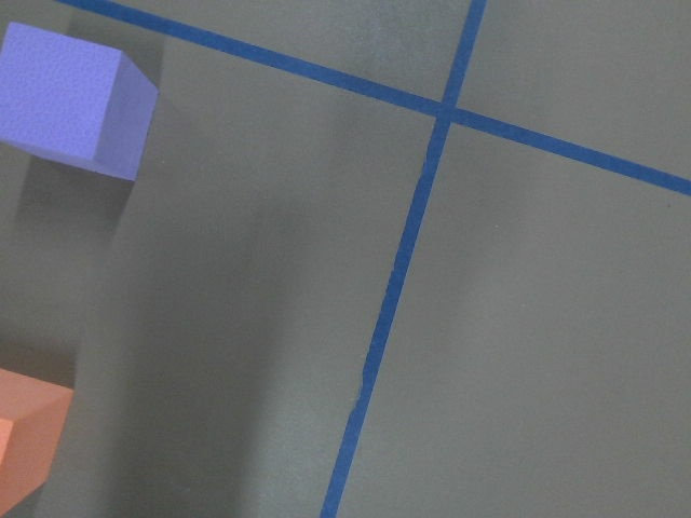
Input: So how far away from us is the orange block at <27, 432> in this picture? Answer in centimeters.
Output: about 26.6 cm
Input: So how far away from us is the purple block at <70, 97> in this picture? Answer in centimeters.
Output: about 25.5 cm
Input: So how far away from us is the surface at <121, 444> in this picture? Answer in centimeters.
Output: about 31.3 cm
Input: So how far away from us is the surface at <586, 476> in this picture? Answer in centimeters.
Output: about 32.9 cm
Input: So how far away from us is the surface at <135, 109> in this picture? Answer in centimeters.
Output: about 29.0 cm
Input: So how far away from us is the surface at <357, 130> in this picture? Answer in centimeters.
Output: about 32.2 cm
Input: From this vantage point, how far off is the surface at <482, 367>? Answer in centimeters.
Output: about 32.6 cm
